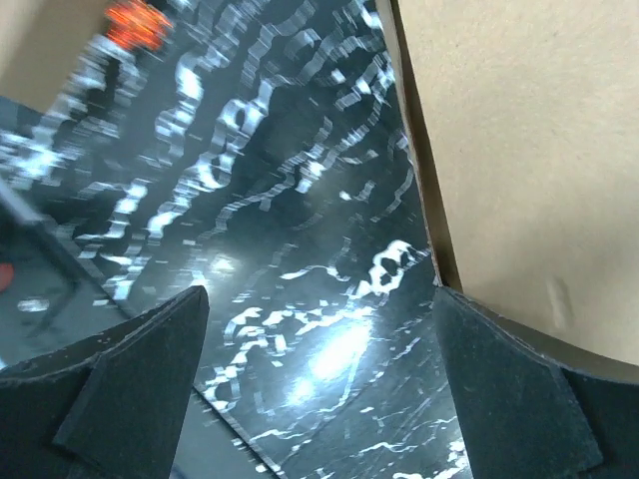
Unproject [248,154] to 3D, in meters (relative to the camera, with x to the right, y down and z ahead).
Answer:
(-0.060, -0.071, 0.311)

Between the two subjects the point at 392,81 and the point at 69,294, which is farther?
the point at 69,294

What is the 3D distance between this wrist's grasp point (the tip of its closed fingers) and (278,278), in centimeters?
16.3

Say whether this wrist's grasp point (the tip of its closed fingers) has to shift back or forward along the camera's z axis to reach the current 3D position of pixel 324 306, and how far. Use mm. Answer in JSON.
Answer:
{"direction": "forward", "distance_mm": 153}

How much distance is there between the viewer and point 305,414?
0.307 m

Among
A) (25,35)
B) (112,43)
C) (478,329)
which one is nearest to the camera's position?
(478,329)

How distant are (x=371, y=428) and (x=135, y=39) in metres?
0.369

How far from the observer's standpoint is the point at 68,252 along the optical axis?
34.1 centimetres

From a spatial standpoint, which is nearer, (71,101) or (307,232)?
(307,232)

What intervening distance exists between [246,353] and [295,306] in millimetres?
57

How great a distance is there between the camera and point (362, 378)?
0.299 meters

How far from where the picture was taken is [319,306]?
0.303m

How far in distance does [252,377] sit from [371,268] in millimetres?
131

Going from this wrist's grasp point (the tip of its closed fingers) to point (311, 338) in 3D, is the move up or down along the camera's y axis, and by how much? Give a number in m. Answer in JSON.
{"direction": "down", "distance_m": 0.055}

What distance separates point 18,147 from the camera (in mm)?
349

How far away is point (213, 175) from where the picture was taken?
1.038 ft

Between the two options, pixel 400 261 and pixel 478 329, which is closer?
pixel 478 329

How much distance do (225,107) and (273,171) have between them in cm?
6.6

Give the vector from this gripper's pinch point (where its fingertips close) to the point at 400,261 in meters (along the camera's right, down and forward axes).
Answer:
(0.059, -0.006, 0.142)

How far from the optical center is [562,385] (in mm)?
69

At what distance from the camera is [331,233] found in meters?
0.300

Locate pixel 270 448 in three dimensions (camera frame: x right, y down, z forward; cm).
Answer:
(-4.3, 16.5, 31.3)

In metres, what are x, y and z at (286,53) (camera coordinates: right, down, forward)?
(-0.029, -0.149, 0.304)

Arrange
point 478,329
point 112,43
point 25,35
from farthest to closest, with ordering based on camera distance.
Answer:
point 112,43 → point 25,35 → point 478,329

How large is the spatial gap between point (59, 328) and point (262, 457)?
0.210 m

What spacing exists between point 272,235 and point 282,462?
18.3 centimetres

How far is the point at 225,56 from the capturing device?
31.2cm
